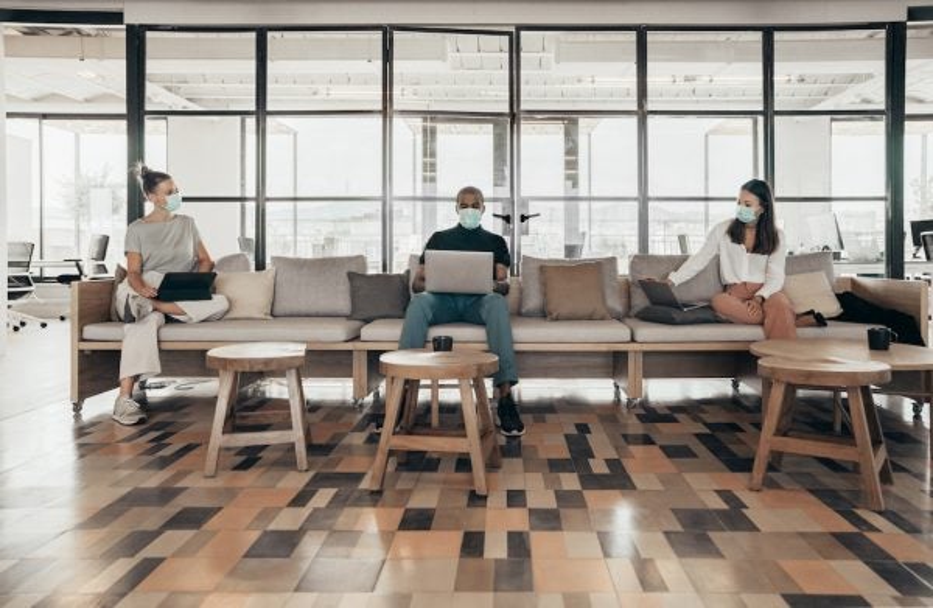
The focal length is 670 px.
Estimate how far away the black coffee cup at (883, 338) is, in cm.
292.0
